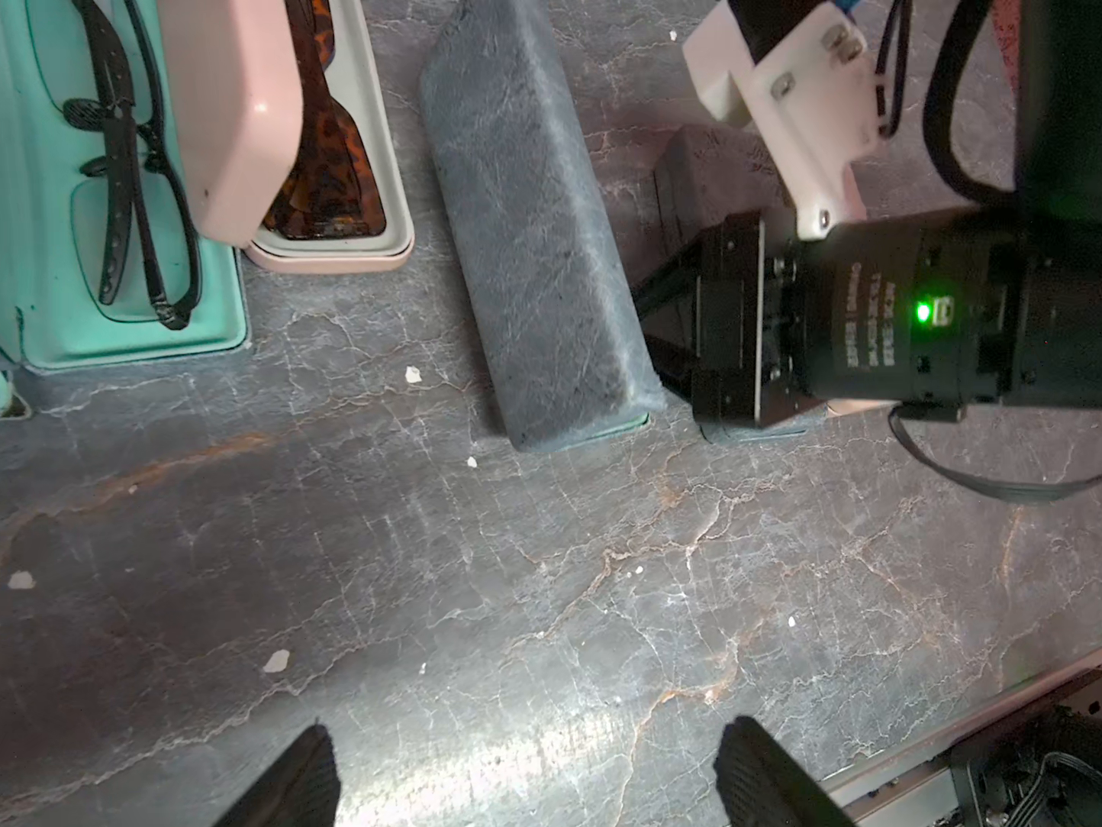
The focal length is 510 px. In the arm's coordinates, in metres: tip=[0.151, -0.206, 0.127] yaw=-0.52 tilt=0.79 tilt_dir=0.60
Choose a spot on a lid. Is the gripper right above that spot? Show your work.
Lid: at (233, 78)
Going straight down, the gripper lands at: (407, 659)
Error right in the image: about -0.069 m
Error up in the image: about 0.154 m
Image right, in the arm's axes = (cos(yaw), sin(yaw)) = (cos(-0.52), sin(-0.52)) = (0.868, -0.497)
Image up, in the arm's axes = (-sin(yaw), cos(yaw)) = (0.497, 0.868)
Move = error right * image right + error up * image up = -0.069 * (0.868, -0.497) + 0.154 * (0.497, 0.868) = (0.017, 0.168) m
Target = tip + move = (0.151, -0.206) + (0.017, 0.168) = (0.168, -0.038) m
Length of the move = sqrt(0.017^2 + 0.168^2) = 0.169 m
Lined up (within 0.02 m)? 0.169 >= 0.02, so no
